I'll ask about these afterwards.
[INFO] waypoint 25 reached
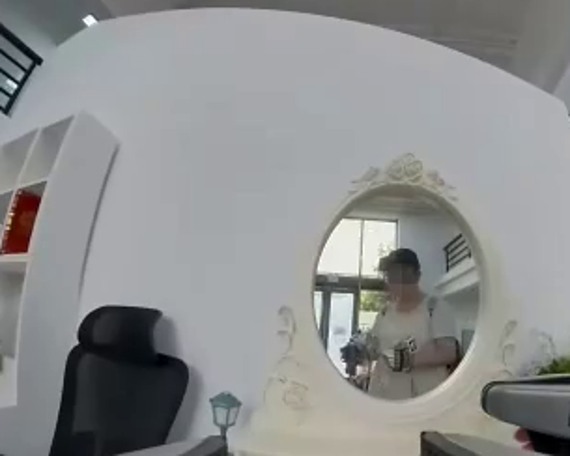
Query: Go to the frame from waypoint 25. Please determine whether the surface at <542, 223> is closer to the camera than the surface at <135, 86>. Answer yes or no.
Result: Yes.
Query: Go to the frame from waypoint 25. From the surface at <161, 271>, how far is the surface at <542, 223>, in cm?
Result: About 126.0 cm.
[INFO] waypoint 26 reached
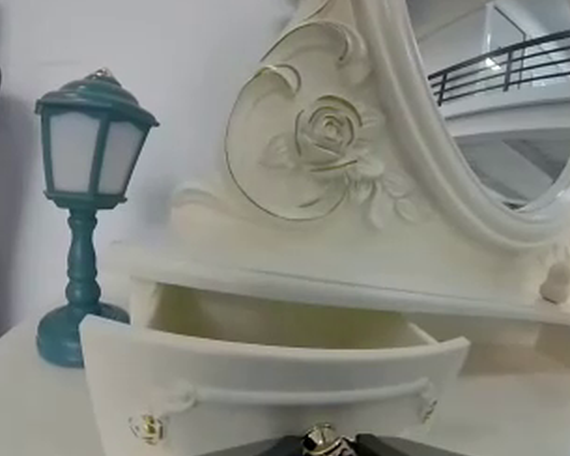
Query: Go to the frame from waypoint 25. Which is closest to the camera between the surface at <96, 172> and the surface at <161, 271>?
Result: The surface at <161, 271>.
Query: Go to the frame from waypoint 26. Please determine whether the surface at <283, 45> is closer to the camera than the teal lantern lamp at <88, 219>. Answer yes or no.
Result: No.
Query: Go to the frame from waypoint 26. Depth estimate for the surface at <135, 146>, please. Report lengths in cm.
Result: About 18.2 cm.
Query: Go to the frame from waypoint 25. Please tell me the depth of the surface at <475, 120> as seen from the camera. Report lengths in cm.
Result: About 83.4 cm.
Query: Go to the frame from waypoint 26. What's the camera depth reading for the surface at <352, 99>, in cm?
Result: About 25.5 cm.
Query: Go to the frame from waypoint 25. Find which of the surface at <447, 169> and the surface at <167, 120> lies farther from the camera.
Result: The surface at <167, 120>.
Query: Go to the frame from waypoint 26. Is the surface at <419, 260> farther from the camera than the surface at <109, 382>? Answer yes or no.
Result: Yes.
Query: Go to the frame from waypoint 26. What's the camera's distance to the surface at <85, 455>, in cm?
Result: About 9.6 cm.
